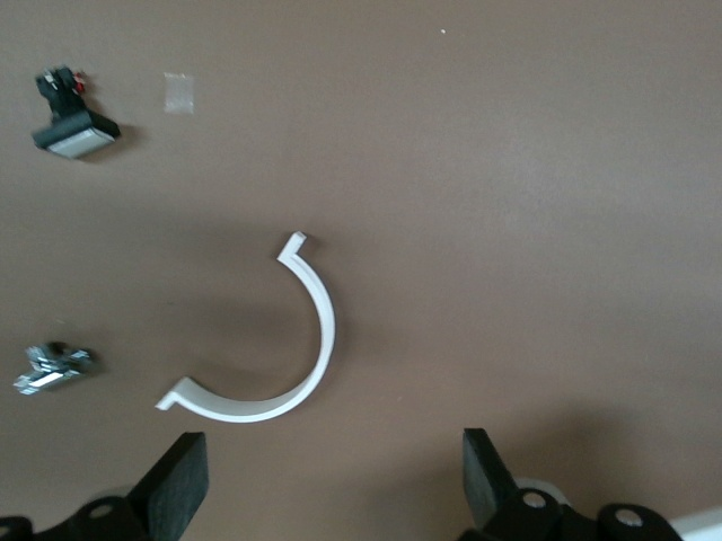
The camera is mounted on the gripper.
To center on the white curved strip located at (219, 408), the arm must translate left.
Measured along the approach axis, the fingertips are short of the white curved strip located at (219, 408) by 8 inches.
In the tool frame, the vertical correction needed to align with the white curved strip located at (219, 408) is 3 inches down.
